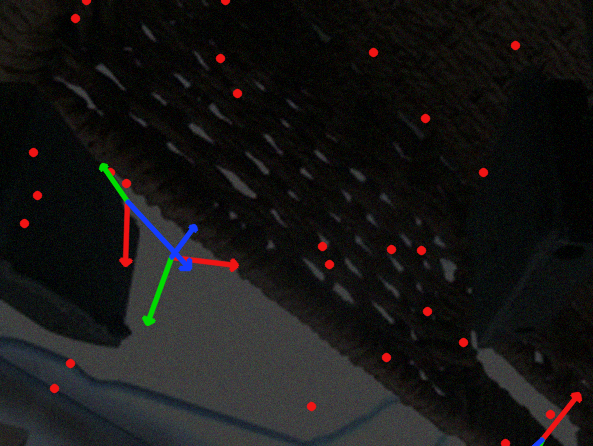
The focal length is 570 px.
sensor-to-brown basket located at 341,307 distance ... 14.9 cm
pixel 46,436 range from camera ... 43.0 cm
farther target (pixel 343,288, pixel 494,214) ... pixel 343,288
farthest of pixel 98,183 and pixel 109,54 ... pixel 109,54
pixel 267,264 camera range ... 13.6 cm
